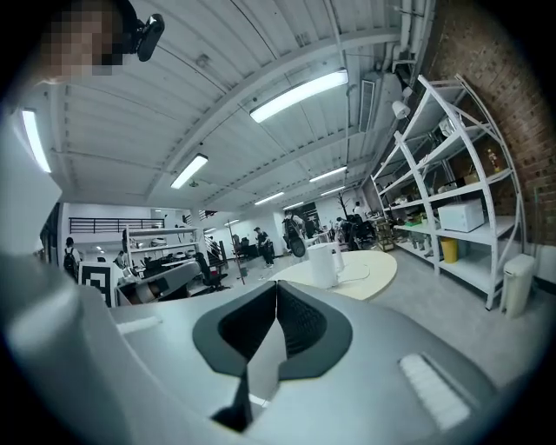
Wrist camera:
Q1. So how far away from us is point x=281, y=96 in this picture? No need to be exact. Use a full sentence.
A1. In this image, the depth of point x=281, y=96 is roughly 1.1 m.

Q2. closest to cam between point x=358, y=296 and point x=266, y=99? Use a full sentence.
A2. In this photo, of point x=358, y=296 and point x=266, y=99, the one closer to the camera is point x=358, y=296.

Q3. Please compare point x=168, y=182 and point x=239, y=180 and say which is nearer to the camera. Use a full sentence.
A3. In the depth comparison of point x=168, y=182 and point x=239, y=180, the closer one is point x=168, y=182.

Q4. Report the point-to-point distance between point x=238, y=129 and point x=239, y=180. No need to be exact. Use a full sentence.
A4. Going straight from point x=238, y=129 to point x=239, y=180 covers 1.8 m.

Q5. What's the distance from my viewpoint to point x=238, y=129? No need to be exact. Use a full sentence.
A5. Relative to the camera, point x=238, y=129 sits at a depth of 1.9 m.

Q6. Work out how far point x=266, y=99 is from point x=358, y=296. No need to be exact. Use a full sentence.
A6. As the crow flies, point x=266, y=99 to point x=358, y=296 is 2.3 m.

